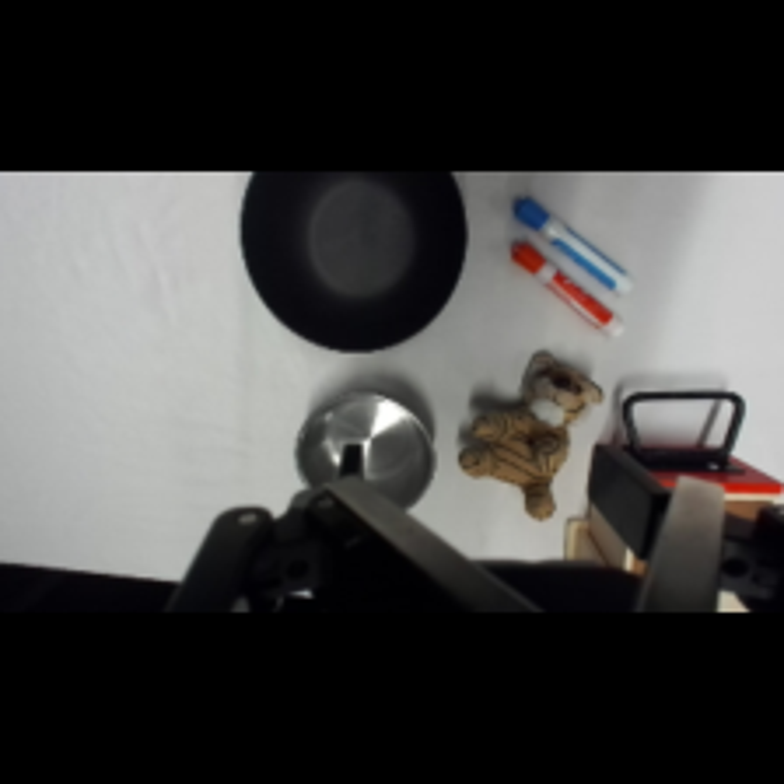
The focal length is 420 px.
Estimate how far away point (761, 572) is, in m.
0.10
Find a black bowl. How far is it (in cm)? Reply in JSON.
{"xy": [355, 257], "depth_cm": 38.9}
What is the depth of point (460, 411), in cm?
43.3
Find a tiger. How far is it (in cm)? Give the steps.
Position in the image: (530, 432)
Edge pixels: (502, 482), (553, 359)
Apparent size = sqrt((553 - 502)^2 + (482 - 359)^2) = 133 px
True size ≈ 12.6 cm
Depth = focal length * true size / apparent size = 420 * 12.6 / 133 = 39.8 cm
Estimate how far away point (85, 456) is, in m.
0.48
